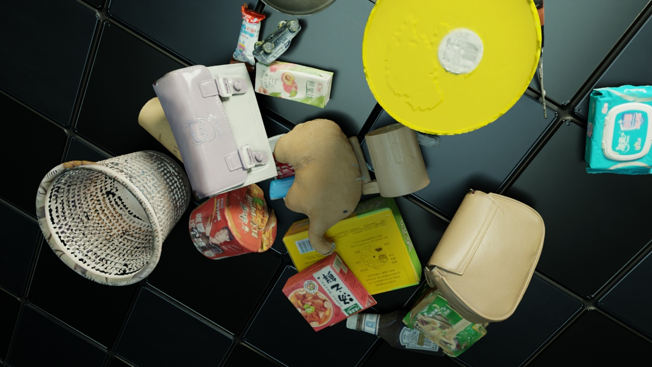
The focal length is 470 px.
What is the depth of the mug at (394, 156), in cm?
77.2
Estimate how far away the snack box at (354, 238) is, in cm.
85.2
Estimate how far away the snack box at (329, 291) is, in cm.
83.0
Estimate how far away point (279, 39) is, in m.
0.721
